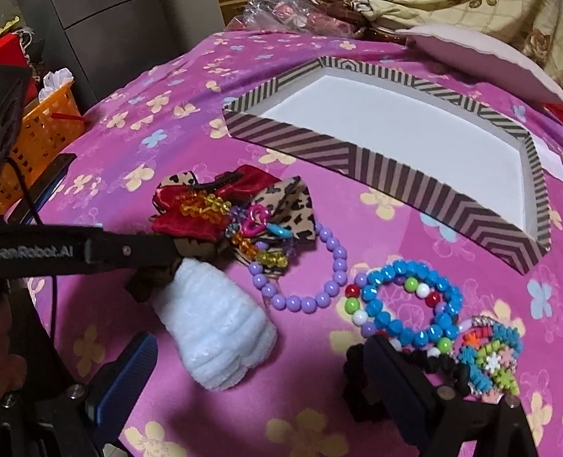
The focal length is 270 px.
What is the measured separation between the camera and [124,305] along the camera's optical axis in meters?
0.17

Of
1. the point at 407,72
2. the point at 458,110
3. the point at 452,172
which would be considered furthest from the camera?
the point at 407,72

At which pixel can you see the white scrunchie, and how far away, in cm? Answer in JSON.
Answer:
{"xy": [222, 333], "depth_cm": 11.6}

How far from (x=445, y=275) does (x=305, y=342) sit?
0.11 metres

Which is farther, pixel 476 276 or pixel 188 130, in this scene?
pixel 188 130

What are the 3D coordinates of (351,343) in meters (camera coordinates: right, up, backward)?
(0.042, -0.066, -0.142)

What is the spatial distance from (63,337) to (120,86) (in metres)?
1.31

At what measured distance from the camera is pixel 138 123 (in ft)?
1.13

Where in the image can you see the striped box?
(396, 158)

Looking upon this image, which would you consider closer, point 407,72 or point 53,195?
point 53,195

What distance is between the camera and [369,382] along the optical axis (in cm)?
12.3

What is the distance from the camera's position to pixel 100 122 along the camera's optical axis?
43.2 cm

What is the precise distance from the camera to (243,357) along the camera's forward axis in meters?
0.12

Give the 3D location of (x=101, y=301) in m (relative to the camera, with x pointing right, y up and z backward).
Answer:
(-0.145, -0.056, -0.175)

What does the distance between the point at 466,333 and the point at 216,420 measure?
0.16m

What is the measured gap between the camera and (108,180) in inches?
11.03

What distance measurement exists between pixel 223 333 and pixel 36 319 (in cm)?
22.0

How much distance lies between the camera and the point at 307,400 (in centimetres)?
12.4

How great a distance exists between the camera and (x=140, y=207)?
9.31 inches
